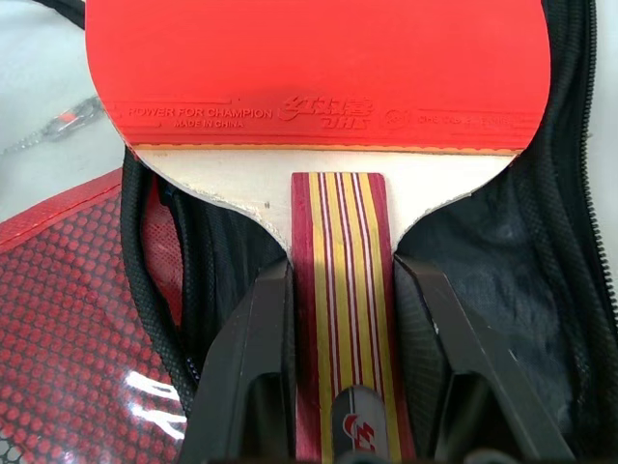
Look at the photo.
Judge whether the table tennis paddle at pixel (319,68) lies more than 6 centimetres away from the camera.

Yes.

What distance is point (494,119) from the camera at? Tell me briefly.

10.8 centimetres or so.

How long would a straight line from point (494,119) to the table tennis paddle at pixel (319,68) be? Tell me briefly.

~5.2 centimetres

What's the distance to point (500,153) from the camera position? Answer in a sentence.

The depth is 10.8 centimetres.

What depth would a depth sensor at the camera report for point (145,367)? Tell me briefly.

Roughly 10.1 centimetres.

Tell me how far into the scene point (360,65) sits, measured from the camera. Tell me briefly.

10.5 centimetres or so.

